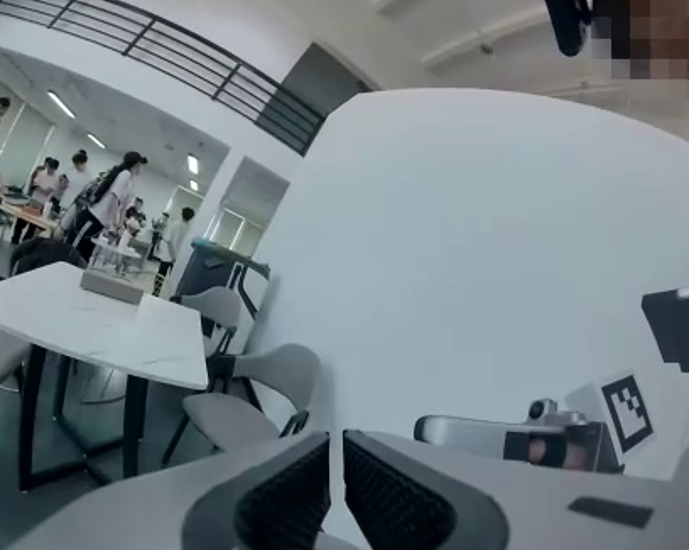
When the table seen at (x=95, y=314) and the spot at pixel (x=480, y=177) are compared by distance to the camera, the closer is the table seen at (x=95, y=314).
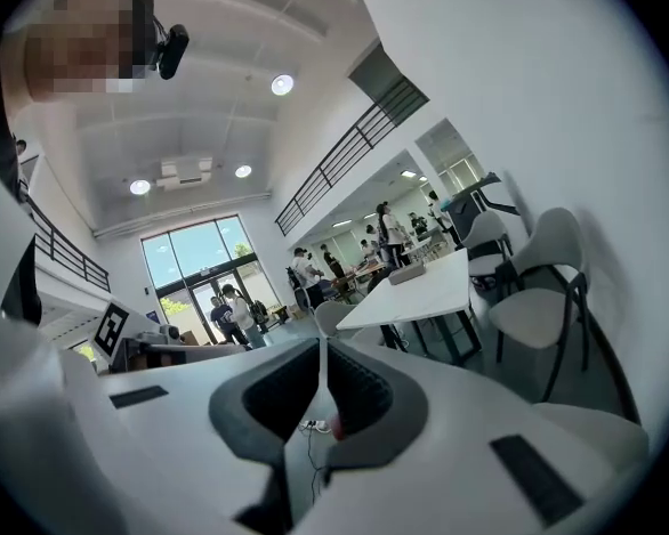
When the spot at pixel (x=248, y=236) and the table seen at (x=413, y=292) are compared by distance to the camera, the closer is the table seen at (x=413, y=292).
